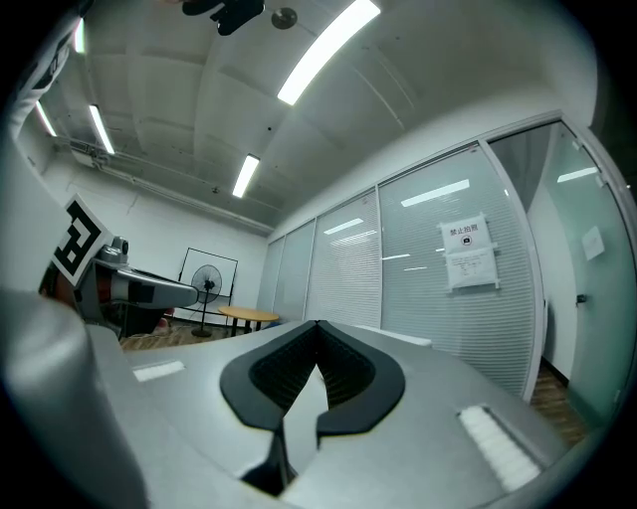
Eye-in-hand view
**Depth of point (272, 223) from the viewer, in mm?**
4233 mm

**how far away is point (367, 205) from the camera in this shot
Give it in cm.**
156.6 cm

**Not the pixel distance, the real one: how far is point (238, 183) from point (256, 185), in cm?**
119.0 cm

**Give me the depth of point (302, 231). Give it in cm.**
263.3 cm

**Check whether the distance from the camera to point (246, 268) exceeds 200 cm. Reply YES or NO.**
YES

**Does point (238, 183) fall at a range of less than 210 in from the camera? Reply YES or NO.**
YES

